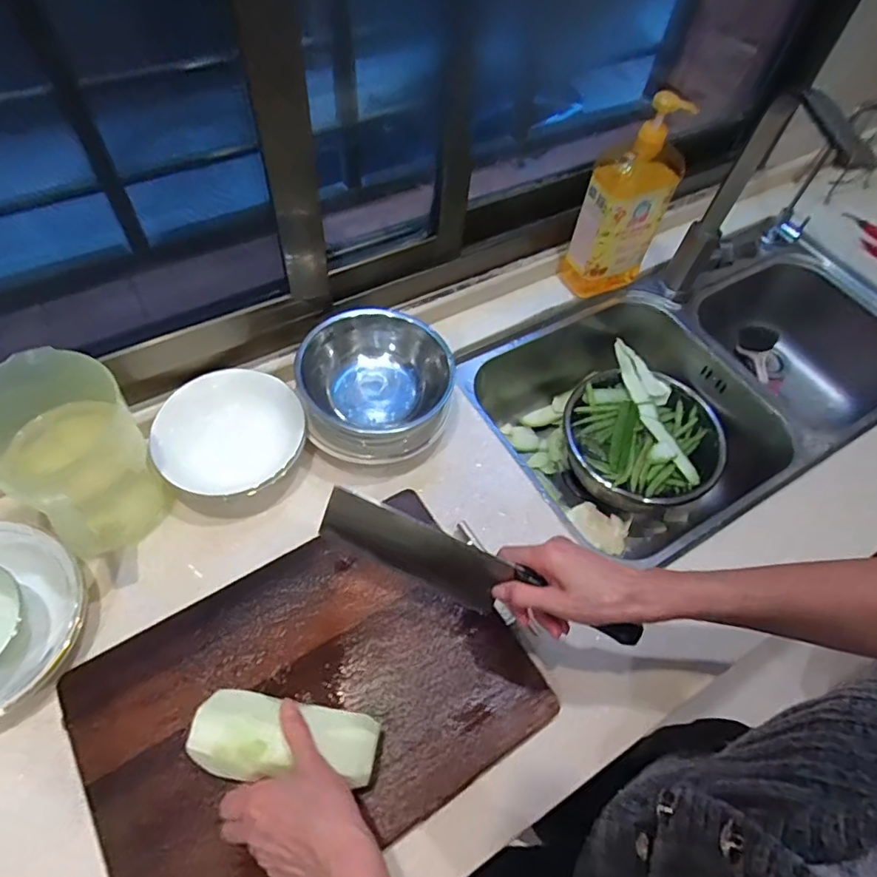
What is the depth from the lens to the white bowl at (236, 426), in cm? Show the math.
Edge pixels: (149, 434), (305, 434)
Real span parallel to the image plane ≈ 19.0 cm
Span in pixels = 305 - 149 = 156 px
Focal length ≈ 560 px
Depth = focal length · real span / span in pixels = 560 · 19.0 / 156 = 68.2 cm
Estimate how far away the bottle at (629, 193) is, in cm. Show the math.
Edge pixels: (675, 92), (580, 298)
Real span parallel to the image plane ≈ 32.7 cm
Span in pixels = √((675 - 580)² + (298 - 92)²) = 227 px
Depth = focal length · real span / span in pixels = 560 · 32.7 / 227 = 80.7 cm
